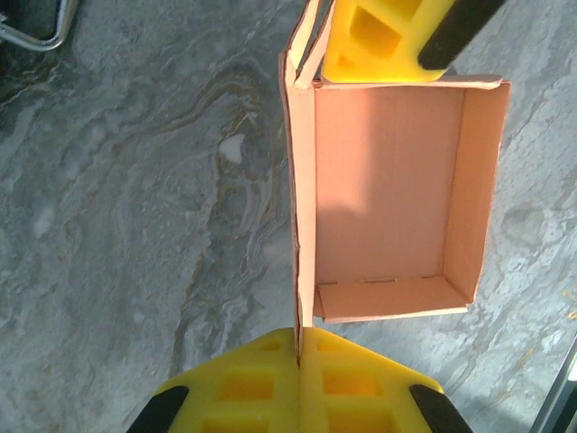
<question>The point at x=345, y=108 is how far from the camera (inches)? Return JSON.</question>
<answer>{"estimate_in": 9.0}</answer>
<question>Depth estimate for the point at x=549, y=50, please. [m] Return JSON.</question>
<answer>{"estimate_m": 0.220}</answer>
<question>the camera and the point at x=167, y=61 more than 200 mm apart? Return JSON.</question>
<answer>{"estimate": true}</answer>
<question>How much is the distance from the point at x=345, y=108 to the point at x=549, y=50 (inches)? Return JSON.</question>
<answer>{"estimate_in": 5.2}</answer>
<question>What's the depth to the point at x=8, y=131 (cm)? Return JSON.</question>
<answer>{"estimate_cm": 27.4}</answer>
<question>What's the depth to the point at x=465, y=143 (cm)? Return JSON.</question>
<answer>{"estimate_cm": 23.1}</answer>
